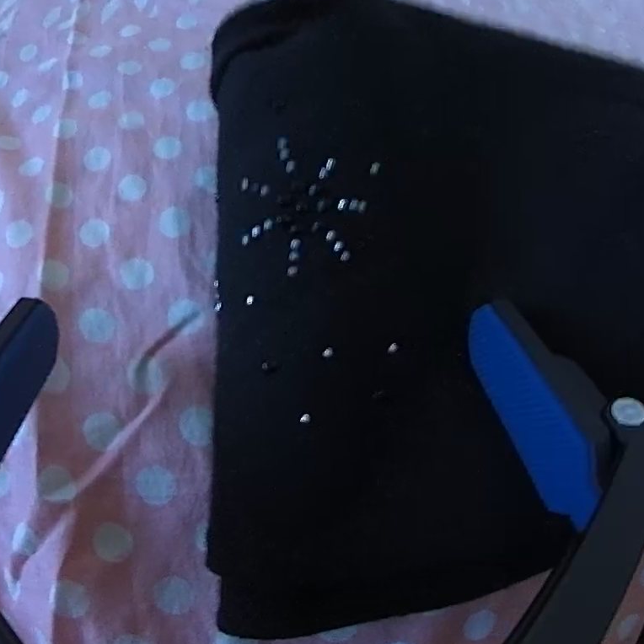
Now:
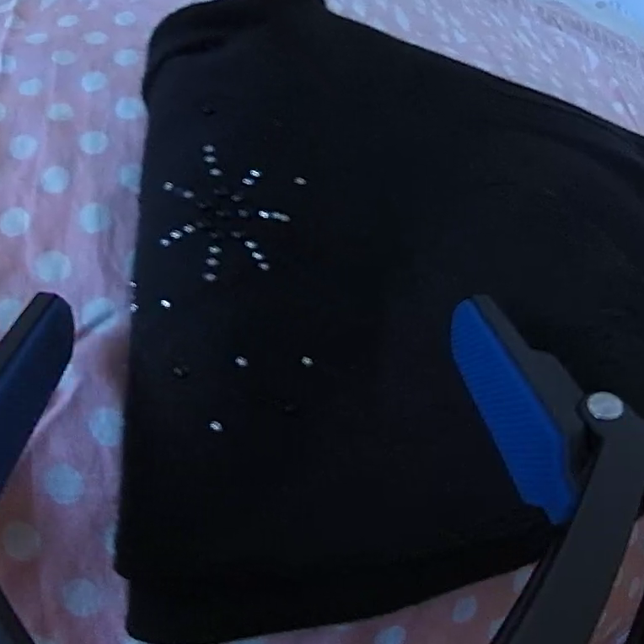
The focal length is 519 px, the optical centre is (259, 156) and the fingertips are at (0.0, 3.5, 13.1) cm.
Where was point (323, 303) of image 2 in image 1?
[411, 290]
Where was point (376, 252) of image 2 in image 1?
[462, 235]
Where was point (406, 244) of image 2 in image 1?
[491, 224]
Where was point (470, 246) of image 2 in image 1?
[555, 221]
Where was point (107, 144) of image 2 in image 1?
[181, 148]
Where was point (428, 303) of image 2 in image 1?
[514, 280]
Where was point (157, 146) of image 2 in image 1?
[230, 145]
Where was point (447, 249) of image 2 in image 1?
[532, 226]
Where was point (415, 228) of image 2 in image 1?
[499, 207]
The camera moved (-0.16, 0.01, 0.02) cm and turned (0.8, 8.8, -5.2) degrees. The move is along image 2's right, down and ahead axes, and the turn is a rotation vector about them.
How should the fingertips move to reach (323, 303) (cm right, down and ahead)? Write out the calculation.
Match in image 1: (411, 290)
Lens distortion: too large to triangulate
Estimated depth ≈ 13.2 cm
Right of the camera ≈ 1.7 cm
Down from the camera ≈ 3.9 cm
Offset = (right, down, depth) - fingertips = (1.7, 3.9, 13.2) - (0.0, 3.5, 13.1) = (1.7, 0.4, 0.1) cm
Between the fingers? yes
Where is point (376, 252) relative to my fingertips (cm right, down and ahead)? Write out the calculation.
Match in image 1: (462, 235)
Lens distortion: too large to triangulate
Estimated depth ≈ 14.8 cm
Right of the camera = (x - centre x) · depth / focal length = (376 - 259) · 14.8 / 519 = 3.3 cm
Down from the camera = (y - centre y) · depth / focal length = (252 - 156) · 14.8 / 519 = 2.7 cm
Offset = (right, down, depth) - fingertips = (3.3, 2.7, 14.8) - (0.0, 3.5, 13.1) = (3.3, -0.8, 1.7) cm
Between the fingers? no
